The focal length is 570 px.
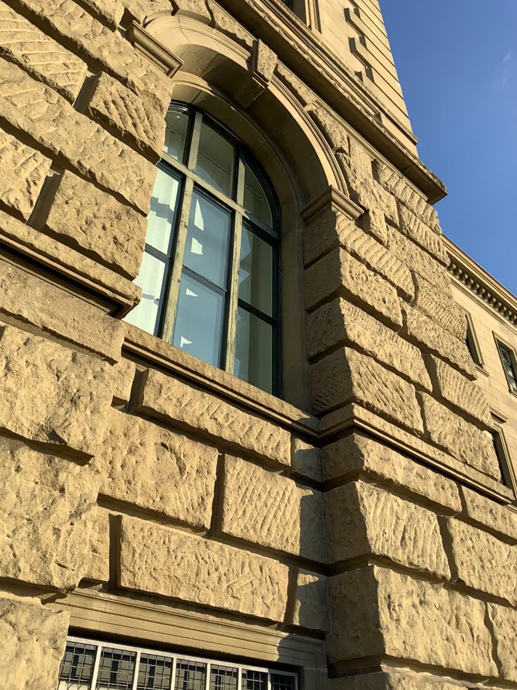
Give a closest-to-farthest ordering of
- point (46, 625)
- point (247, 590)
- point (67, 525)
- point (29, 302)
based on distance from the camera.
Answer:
point (46, 625), point (67, 525), point (29, 302), point (247, 590)

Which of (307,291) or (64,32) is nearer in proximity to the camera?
(64,32)

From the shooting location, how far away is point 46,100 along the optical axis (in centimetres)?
305

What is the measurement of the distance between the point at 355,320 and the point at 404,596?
1965mm

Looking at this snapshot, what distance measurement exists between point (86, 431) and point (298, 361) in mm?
2311

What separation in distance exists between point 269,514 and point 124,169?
2.13m

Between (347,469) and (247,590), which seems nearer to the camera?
(247,590)

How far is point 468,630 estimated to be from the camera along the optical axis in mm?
3361

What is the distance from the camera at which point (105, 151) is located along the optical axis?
10.6 ft

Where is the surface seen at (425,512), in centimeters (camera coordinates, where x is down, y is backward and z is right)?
(114, -377, 111)

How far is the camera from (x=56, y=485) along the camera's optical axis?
6.84 feet

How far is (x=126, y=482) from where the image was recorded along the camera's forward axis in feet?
8.95

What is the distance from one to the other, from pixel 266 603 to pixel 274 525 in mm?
419

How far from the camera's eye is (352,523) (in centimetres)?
335

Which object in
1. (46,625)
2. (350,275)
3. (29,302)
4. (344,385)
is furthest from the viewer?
(350,275)

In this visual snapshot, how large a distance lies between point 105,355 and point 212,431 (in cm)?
89

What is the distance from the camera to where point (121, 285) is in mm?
2836

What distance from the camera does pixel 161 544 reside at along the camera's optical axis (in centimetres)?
269

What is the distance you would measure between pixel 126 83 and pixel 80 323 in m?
1.93

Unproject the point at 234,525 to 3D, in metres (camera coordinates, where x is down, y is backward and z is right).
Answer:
(0.99, -3.04, -0.12)

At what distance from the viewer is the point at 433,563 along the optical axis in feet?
11.6

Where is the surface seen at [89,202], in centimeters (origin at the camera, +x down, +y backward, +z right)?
(-69, -293, -86)
